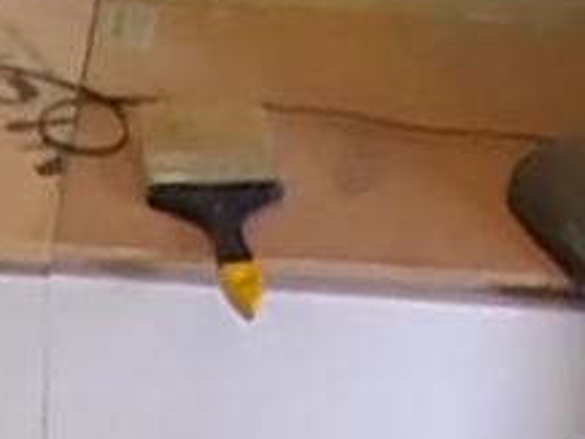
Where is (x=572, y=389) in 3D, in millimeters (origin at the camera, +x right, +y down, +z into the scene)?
(203, 123, 1230)

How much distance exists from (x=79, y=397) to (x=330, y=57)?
40.2 centimetres

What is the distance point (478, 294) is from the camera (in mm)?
1187

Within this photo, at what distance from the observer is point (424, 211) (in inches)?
46.92

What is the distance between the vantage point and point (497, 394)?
4.044ft

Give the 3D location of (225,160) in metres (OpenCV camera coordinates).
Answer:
(-0.049, -0.043, 1.222)

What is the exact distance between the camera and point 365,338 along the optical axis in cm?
120.1

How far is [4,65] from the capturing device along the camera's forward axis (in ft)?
4.418

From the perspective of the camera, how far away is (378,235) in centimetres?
118.2

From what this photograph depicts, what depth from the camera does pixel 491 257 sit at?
3.836ft

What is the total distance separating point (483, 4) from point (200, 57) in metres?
0.262

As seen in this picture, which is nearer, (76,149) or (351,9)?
(76,149)

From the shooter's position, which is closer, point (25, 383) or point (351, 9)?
point (25, 383)

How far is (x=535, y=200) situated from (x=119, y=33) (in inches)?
16.61

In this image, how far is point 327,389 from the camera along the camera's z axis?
1.224 m

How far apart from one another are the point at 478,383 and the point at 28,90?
1.368 ft

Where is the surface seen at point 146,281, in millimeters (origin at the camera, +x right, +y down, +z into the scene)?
(-102, 43, 1168)

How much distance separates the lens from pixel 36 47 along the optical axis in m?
1.379

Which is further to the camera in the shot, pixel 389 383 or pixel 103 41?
pixel 103 41

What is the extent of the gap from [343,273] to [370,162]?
9.8cm

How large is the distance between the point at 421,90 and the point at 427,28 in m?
0.057
